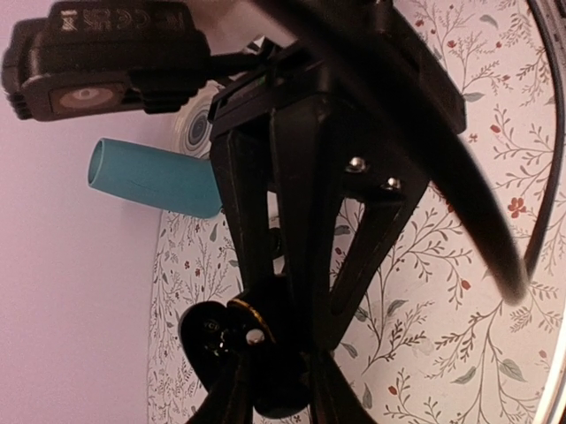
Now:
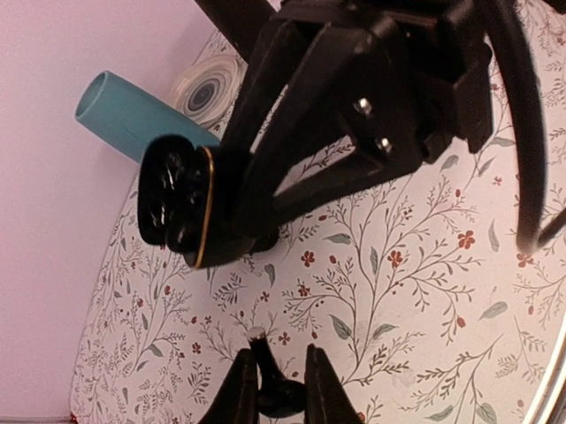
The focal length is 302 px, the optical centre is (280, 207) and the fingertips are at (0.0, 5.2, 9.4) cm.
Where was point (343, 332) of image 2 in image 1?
[361, 315]
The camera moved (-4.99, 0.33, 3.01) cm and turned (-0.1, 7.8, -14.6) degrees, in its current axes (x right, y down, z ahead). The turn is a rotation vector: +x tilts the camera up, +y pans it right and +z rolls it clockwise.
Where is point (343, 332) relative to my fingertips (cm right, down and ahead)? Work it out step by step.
Same point in image 1: (361, 315)
Lens distortion: small
Without the rotation = (361, 315) rotated by (0.1, -7.8, 14.6) degrees = (290, 324)
Shift in x = 290 − 343 = -53 px
Pixels from centre = 290 − 280 = 10 px
Depth = (focal length × move right − pixels from centre × move ahead) ÷ shift = (302 × (-4.99) − 10 × 3.01) ÷ (-53) = (-1506.98 − 30.1) ÷ (-53) = -1537.08 ÷ (-53) = 29.0 cm
Right of the camera ≈ 6.5 cm
Down from the camera ≈ 13.0 cm
From the fingertips = (right, down, depth) − fingertips = (6.5, 13.0, 29.0) − (0.0, 5.2, 9.4) = (6.5, 7.8, 19.6) cm
Between the fingers? no
